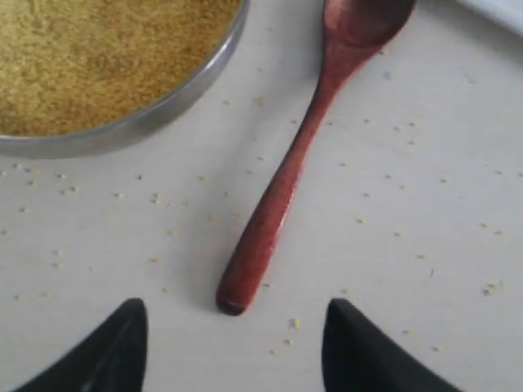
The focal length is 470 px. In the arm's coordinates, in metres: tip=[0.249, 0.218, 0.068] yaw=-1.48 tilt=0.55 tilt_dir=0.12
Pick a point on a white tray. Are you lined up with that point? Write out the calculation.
White tray: pixel (522, 16)
Going straight down, the gripper lands at: (237, 319)
Error right in the image ≈ 0.134 m
Error up in the image ≈ 0.143 m
Image right, in the arm's axes = (cos(yaw), sin(yaw)) = (cos(-1.48), sin(-1.48)) = (0.091, -0.996)
Image up, in the arm's axes = (-sin(yaw), cos(yaw)) = (0.996, 0.091)
Move = error right · image right + error up · image up = 0.134 · (0.091, -0.996) + 0.143 · (0.996, 0.091) = (0.155, -0.120) m
Target = tip + move = (0.249, 0.218) + (0.155, -0.120) = (0.404, 0.098) m
Length of the move = √(0.155² + (-0.120)²) = 0.196 m
Lined up (within 0.02 m)? 0.196 ≥ 0.02, so no
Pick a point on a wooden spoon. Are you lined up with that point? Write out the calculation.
Wooden spoon: pixel (358, 26)
Going straight down, the gripper lands at: (237, 319)
Error right in the image ≈ 0.055 m
Error up in the image ≈ 0.137 m
Image right, in the arm's axes = (cos(yaw), sin(yaw)) = (cos(-1.48), sin(-1.48)) = (0.091, -0.996)
Image up, in the arm's axes = (-sin(yaw), cos(yaw)) = (0.996, 0.091)
Move = error right · image right + error up · image up = 0.055 · (0.091, -0.996) + 0.137 · (0.996, 0.091) = (0.141, -0.042) m
Target = tip + move = (0.249, 0.218) + (0.141, -0.042) = (0.390, 0.176) m
Length of the move = √(0.141² + (-0.042)²) = 0.147 m
Lined up (within 0.02 m)? 0.147 ≥ 0.02, so no
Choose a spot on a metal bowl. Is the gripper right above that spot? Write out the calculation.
Metal bowl: pixel (121, 133)
Going straight down, the gripper lands at: (237, 319)
Error right in the image ≈ -0.038 m
Error up in the image ≈ 0.058 m
Image right, in the arm's axes = (cos(yaw), sin(yaw)) = (cos(-1.48), sin(-1.48)) = (0.091, -0.996)
Image up, in the arm's axes = (-sin(yaw), cos(yaw)) = (0.996, 0.091)
Move = error right · image right + error up · image up = -0.038 · (0.091, -0.996) + 0.058 · (0.996, 0.091) = (0.054, 0.043) m
Target = tip + move = (0.249, 0.218) + (0.054, 0.043) = (0.303, 0.261) m
Length of the move = √(0.054² + 0.043²) = 0.069 m
Lined up (within 0.02 m)? 0.069 ≥ 0.02, so no
